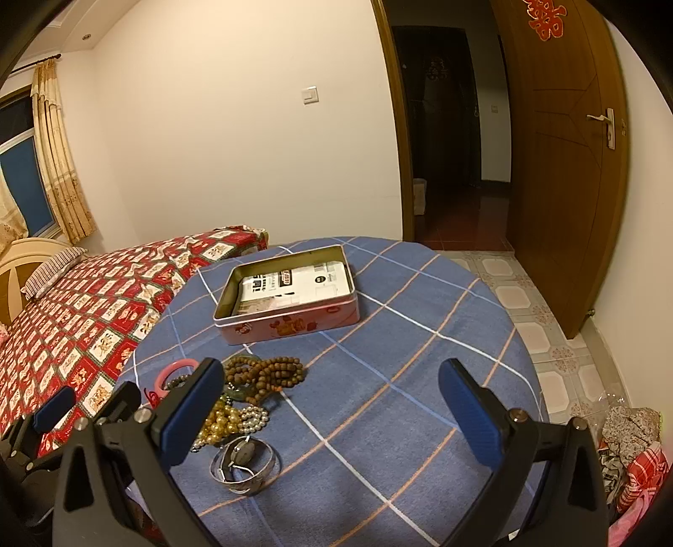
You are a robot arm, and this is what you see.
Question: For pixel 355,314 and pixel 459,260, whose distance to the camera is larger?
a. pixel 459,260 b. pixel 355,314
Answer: a

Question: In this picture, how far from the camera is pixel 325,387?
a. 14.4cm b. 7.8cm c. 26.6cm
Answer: c

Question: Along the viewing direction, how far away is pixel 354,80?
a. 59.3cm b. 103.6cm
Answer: b

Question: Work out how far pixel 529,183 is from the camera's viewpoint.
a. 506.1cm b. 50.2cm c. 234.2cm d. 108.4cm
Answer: d

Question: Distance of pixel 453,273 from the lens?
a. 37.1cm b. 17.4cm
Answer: a

